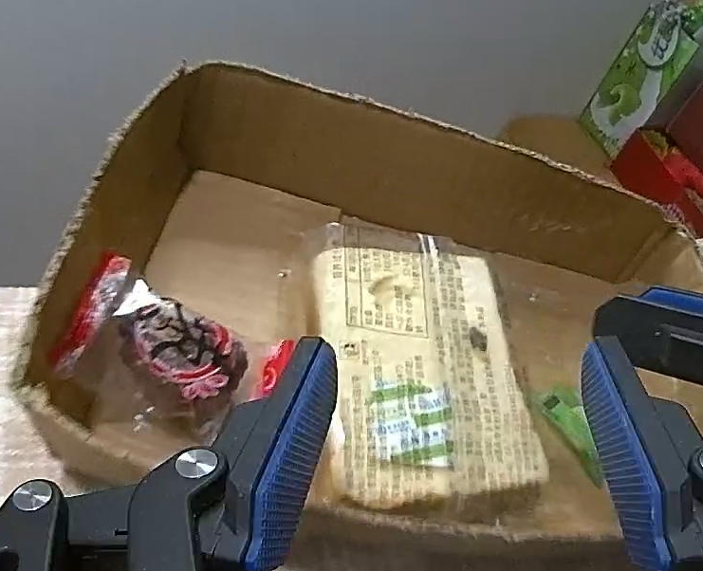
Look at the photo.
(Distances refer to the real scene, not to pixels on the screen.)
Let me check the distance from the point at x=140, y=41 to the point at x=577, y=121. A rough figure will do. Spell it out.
sixty-nine centimetres
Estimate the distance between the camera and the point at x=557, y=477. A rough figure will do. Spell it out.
twenty-three centimetres
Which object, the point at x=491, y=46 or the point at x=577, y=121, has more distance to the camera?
the point at x=577, y=121
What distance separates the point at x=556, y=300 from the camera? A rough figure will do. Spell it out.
twenty-nine centimetres
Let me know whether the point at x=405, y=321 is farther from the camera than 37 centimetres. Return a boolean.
false
